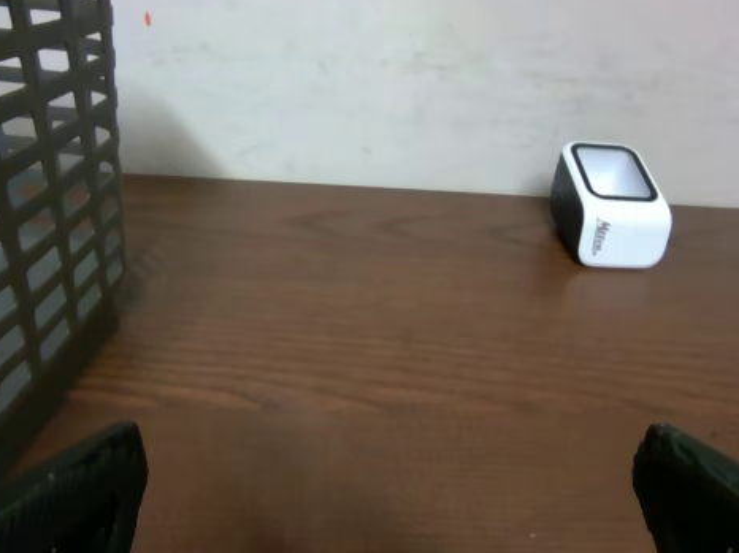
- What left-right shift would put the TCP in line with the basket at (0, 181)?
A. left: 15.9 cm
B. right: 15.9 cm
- A
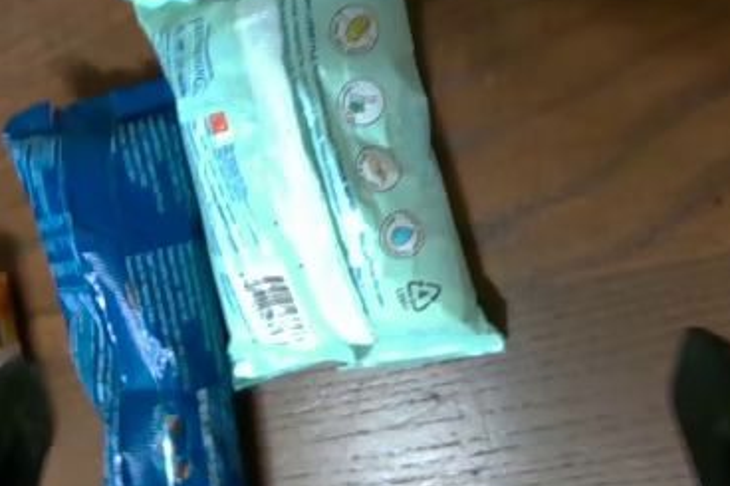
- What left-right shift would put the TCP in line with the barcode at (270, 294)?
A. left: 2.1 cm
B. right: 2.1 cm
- A
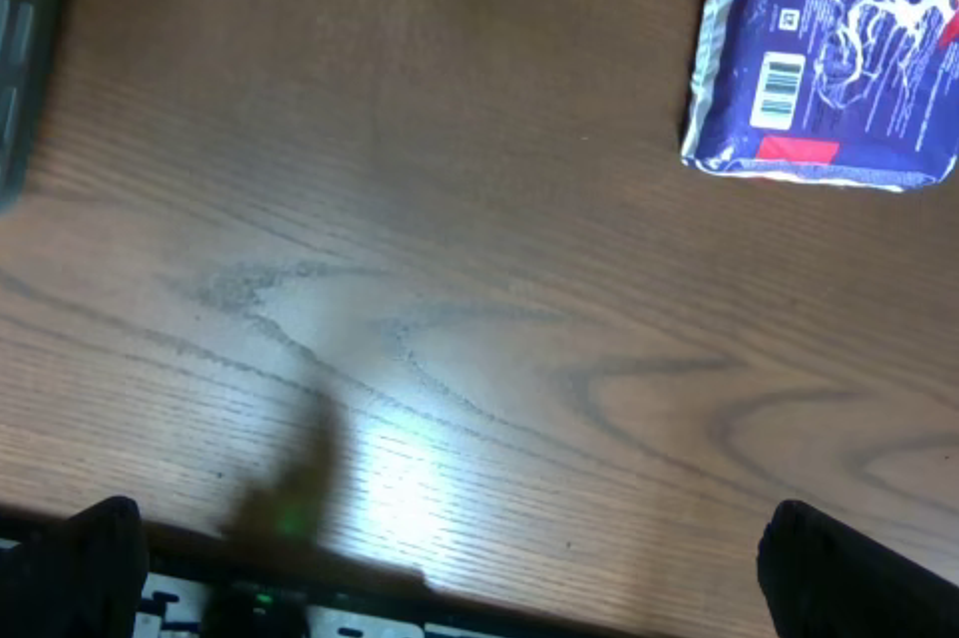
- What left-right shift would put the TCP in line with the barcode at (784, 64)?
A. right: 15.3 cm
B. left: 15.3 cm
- A
